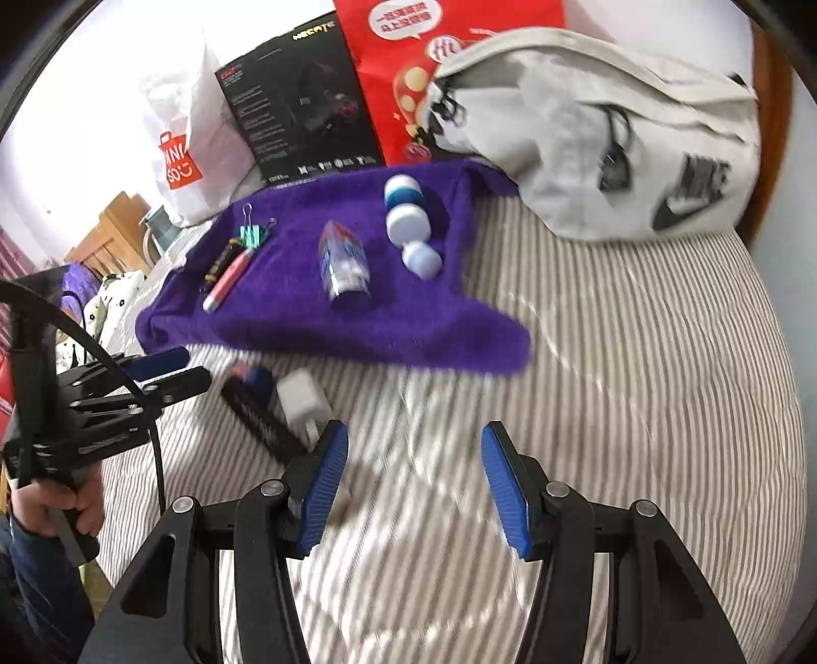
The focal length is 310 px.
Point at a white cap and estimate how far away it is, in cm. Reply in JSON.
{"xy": [421, 259], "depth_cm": 22.3}
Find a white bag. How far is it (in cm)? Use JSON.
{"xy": [617, 144], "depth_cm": 14.7}
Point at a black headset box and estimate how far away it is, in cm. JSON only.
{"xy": [293, 95], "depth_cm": 28.4}
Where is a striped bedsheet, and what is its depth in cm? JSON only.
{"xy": [656, 388], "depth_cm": 15.8}
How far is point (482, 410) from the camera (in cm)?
18.0
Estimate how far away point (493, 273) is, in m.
0.234
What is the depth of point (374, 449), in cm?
18.0
